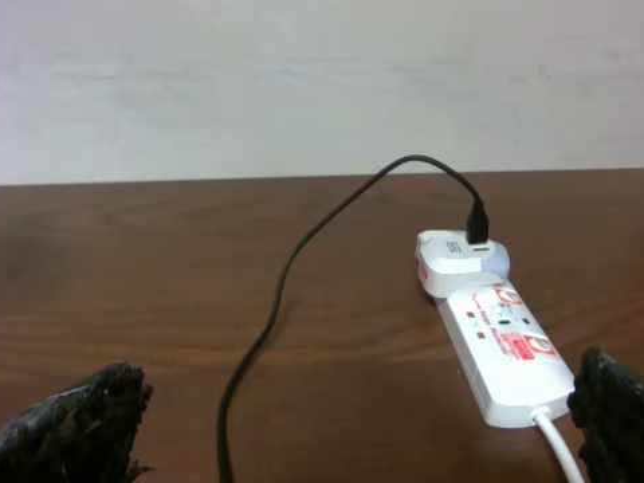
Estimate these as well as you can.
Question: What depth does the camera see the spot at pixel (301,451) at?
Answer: 262 mm

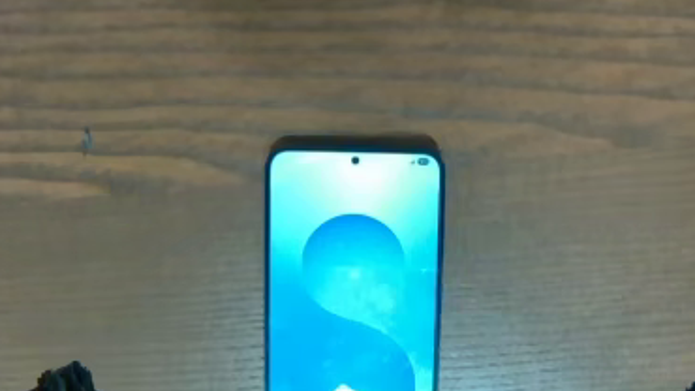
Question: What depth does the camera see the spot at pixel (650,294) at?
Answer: 263 mm

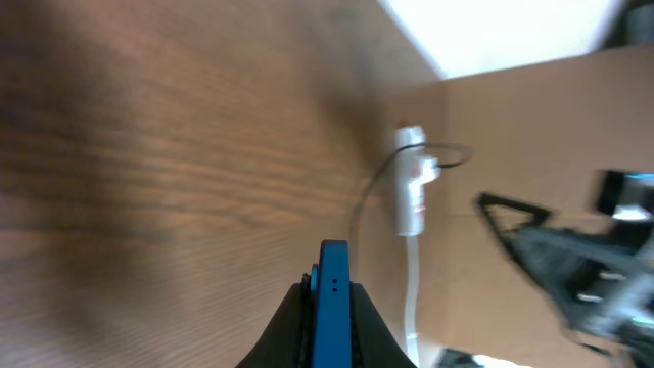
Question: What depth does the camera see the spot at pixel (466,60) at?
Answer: 871 mm

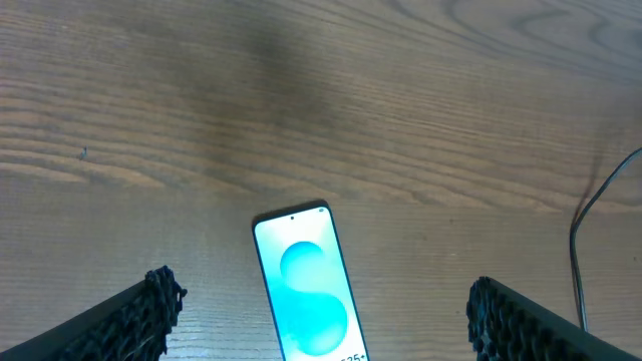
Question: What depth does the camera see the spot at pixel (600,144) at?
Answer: 434 mm

